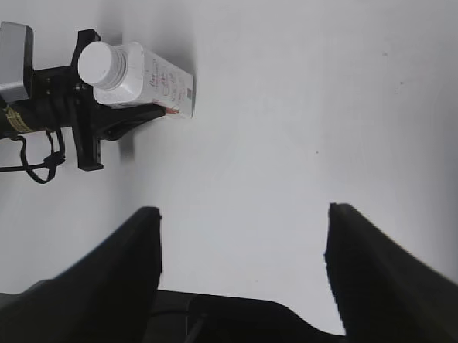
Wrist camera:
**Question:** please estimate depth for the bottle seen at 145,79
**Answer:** It's roughly 13.9 in from the lens.

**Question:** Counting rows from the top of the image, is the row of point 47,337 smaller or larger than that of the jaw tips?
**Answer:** The row number is larger for point 47,337.

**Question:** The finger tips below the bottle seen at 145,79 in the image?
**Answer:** Yes.

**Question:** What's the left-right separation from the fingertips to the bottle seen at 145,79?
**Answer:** Looks like 3.4 in left.

